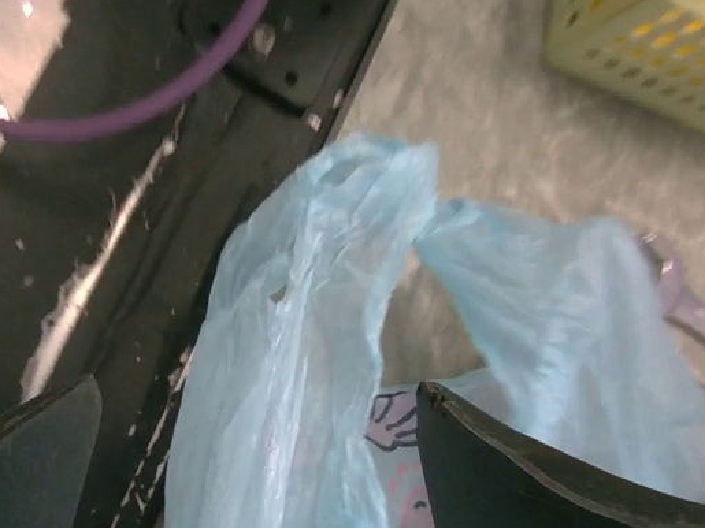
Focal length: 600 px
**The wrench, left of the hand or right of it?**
right

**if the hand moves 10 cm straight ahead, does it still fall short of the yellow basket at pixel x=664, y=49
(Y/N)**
Y

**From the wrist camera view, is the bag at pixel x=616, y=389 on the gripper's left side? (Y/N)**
N

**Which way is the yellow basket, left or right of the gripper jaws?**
right

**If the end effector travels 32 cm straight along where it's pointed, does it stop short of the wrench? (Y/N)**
N

